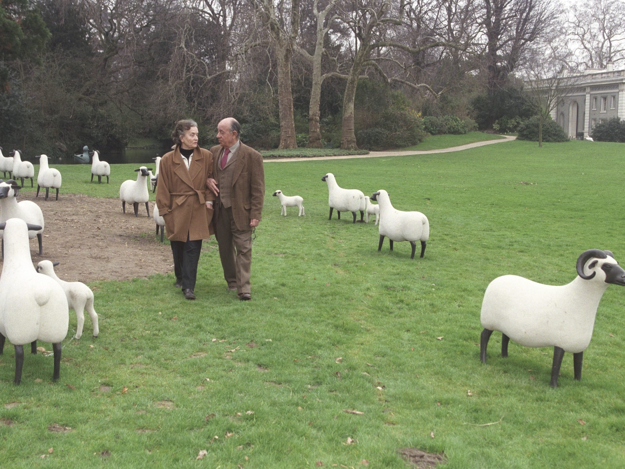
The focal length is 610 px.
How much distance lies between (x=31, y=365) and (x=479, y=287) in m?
6.61

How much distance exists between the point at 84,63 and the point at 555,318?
148 ft

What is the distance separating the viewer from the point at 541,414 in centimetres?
524

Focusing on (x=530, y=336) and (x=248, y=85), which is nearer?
(x=530, y=336)

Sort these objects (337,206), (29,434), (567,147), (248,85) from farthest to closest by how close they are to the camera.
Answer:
(567,147), (248,85), (337,206), (29,434)

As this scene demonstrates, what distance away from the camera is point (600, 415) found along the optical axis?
5284 millimetres

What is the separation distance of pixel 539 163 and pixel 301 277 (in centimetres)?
2789

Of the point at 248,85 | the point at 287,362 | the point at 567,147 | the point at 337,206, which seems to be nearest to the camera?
the point at 287,362

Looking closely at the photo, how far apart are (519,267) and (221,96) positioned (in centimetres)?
2916

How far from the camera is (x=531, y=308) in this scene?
595 centimetres

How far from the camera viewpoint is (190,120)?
8250mm

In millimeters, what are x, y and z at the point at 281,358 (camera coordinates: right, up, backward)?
(-329, -1295, -6362)

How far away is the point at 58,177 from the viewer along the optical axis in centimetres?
1742

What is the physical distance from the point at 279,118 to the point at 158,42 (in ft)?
37.9

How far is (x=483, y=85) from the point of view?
55.2 metres

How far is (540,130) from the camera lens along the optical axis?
47515mm

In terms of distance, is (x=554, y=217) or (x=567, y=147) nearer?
(x=554, y=217)

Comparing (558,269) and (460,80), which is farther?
(460,80)

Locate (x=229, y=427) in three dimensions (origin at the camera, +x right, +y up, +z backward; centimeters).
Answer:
(-66, -153, -481)

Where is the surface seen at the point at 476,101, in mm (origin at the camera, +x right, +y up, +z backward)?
(16492, 13362, -61432)

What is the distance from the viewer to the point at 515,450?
4.62 meters

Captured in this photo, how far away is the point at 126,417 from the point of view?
16.0ft

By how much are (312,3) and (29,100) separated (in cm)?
2343
